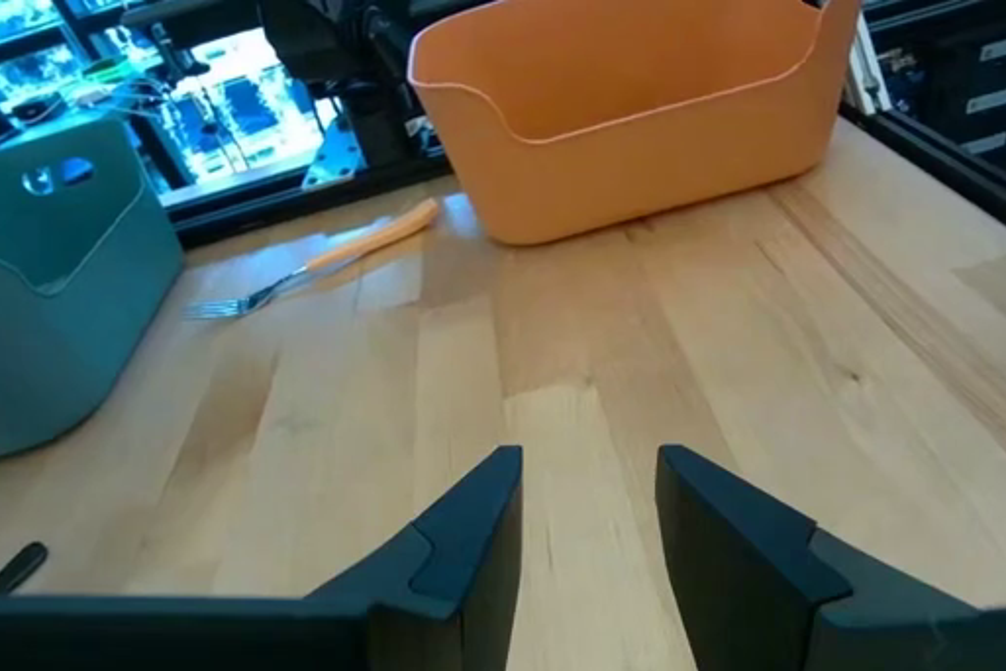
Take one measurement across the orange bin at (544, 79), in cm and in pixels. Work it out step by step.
Physical span ≈ 24.6 cm
Edges: (432, 121), (832, 121)
Span in the image = 832 - 432 = 400 px
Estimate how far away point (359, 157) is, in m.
0.578
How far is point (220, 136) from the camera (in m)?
2.208
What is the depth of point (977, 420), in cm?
25.0
